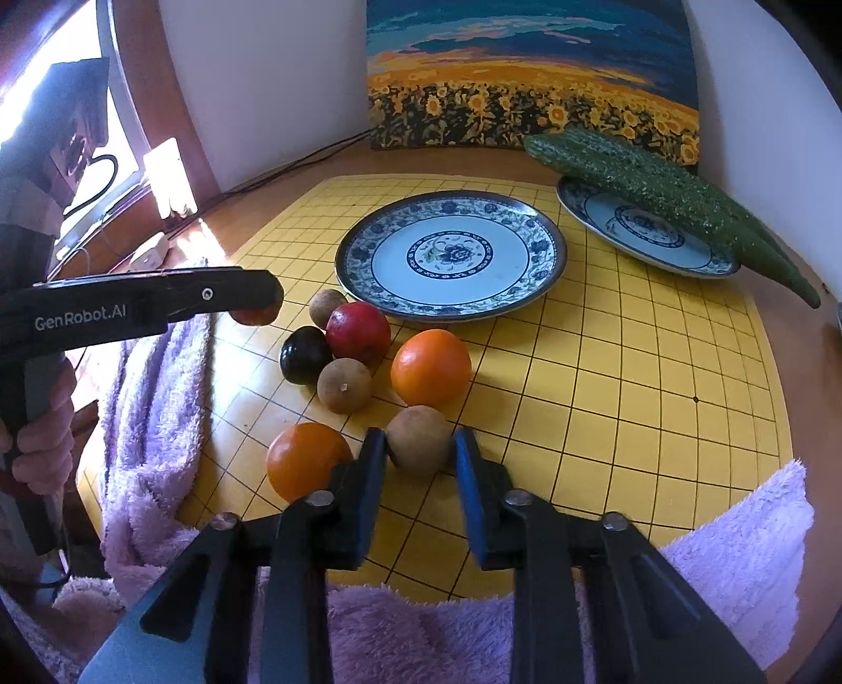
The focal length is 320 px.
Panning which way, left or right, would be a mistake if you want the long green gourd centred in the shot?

left

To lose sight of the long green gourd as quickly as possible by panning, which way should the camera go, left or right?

left

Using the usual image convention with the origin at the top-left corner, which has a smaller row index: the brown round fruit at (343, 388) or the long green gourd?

the long green gourd

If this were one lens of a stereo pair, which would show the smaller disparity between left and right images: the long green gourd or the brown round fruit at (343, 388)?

the long green gourd

